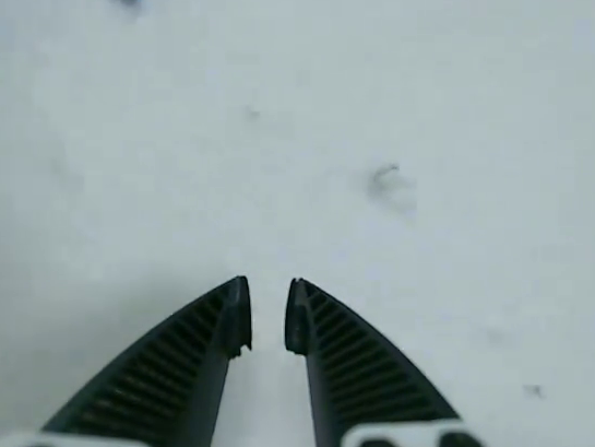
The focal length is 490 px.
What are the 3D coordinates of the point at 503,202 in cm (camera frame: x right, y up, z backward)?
(6.6, 0.7, -16.4)

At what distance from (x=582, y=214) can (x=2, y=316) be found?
0.191 metres

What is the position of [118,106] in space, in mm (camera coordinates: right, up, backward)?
(-58, 38, -158)

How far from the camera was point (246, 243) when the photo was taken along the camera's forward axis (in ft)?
0.527

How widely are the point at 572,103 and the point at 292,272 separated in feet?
0.345

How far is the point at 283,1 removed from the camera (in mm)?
159

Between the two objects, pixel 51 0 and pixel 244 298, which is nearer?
pixel 244 298

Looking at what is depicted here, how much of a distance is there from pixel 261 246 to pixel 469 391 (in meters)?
0.083

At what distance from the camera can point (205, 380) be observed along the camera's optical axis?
0.100 m

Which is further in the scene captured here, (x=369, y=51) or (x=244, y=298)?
(x=369, y=51)

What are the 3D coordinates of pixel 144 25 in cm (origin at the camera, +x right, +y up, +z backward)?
(-4.9, 6.4, -15.8)

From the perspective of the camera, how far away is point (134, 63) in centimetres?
15.8

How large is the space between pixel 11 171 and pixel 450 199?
0.142 meters

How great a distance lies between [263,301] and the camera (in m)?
0.161

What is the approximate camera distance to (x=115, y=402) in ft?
0.284

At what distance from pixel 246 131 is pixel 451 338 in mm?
94

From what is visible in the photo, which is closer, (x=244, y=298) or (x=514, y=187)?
(x=244, y=298)

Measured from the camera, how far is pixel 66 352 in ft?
0.523

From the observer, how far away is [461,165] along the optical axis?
163 mm

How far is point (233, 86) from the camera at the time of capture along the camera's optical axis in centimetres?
15.9
